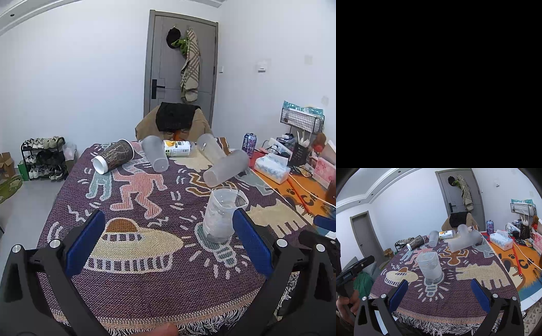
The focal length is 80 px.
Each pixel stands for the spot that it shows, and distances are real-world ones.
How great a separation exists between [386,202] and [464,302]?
8.922 ft

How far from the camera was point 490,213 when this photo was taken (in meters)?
1.15

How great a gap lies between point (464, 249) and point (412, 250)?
15.49 inches

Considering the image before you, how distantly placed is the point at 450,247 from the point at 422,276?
203mm

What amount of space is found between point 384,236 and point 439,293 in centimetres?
278.9

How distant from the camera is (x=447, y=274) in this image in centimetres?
30.4

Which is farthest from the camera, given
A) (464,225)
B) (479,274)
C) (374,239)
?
(374,239)

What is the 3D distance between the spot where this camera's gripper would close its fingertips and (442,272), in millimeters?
191

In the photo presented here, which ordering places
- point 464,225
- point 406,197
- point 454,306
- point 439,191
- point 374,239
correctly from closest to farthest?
point 454,306
point 464,225
point 439,191
point 406,197
point 374,239

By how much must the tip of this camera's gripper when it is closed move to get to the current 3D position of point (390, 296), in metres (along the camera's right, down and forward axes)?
(-0.054, 0.007, -0.063)

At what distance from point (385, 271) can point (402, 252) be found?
0.23 metres

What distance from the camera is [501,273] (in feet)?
0.69

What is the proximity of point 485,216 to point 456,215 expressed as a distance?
100.2 centimetres

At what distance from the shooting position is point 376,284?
13.02 inches

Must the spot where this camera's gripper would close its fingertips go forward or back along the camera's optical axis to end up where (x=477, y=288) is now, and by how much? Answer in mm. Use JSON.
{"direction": "back", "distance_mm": 42}

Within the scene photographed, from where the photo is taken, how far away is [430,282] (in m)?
0.29

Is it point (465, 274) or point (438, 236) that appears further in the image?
point (438, 236)

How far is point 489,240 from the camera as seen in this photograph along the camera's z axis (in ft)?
1.49

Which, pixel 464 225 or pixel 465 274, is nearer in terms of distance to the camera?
pixel 465 274

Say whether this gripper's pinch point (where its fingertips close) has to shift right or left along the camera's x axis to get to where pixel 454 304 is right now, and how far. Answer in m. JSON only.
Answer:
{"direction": "right", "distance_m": 0.041}

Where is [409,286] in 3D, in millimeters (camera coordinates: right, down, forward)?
(-122, 122, 291)

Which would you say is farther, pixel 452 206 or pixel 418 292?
pixel 452 206

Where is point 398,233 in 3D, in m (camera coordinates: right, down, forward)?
(-1.196, -0.693, 2.073)

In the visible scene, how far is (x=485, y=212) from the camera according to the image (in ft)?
4.47

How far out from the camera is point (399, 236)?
2.14 meters

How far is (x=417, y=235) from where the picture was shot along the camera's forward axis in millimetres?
2056

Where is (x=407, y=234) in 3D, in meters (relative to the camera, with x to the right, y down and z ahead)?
(-0.912, -0.625, 2.079)
